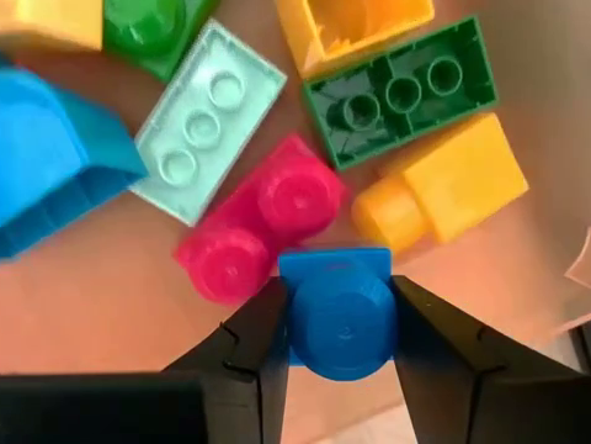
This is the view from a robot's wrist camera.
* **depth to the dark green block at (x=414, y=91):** 5.4 inches
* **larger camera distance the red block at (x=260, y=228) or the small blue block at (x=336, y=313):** the red block
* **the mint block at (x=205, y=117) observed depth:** 5.4 inches
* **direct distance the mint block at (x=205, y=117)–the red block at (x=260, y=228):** 1.7 inches
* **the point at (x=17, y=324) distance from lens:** 6.2 inches
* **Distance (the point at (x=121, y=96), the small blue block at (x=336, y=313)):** 4.4 inches
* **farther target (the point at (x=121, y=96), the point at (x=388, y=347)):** the point at (x=121, y=96)
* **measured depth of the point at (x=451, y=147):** 5.2 inches
